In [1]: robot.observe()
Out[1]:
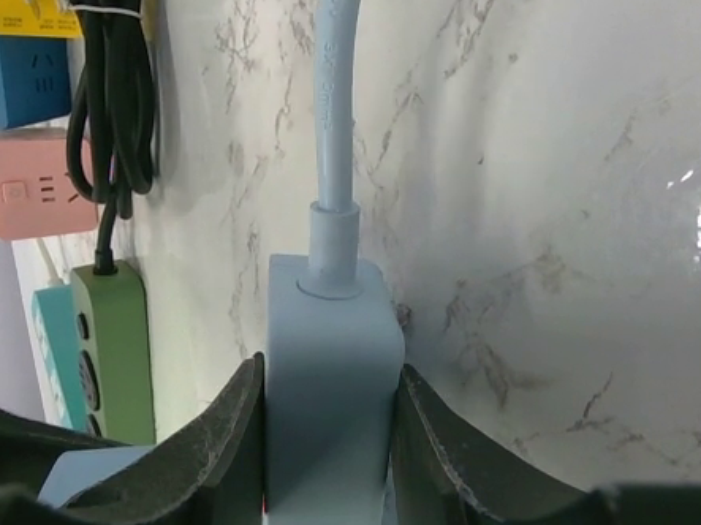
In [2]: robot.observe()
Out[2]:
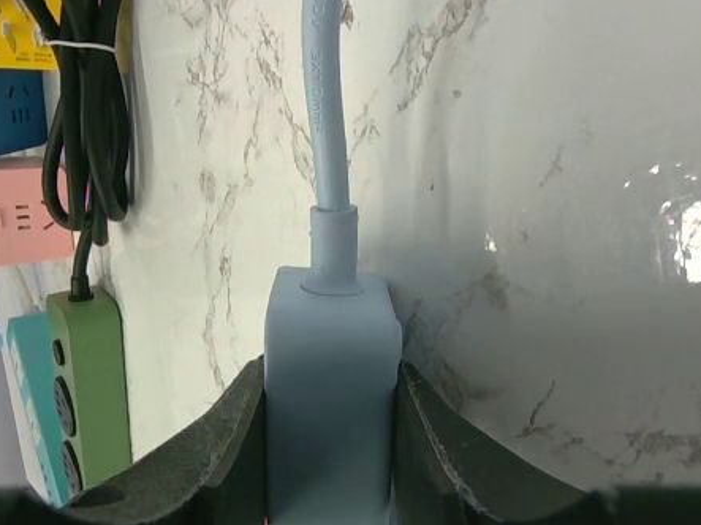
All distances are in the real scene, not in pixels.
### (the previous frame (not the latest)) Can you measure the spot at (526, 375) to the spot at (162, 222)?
about 8.4 in

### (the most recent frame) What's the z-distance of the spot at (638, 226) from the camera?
about 4.1 in

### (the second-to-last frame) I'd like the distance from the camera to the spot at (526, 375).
about 5.1 in

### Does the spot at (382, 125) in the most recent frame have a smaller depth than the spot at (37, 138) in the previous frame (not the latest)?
yes

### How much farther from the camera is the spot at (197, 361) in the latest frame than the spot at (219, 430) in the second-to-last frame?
6.5 in

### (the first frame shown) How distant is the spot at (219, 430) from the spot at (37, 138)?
about 12.9 in

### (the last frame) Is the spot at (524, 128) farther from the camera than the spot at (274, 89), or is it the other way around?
the spot at (274, 89)

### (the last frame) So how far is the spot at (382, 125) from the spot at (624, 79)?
about 2.4 in

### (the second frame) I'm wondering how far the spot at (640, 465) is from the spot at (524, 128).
about 2.6 in

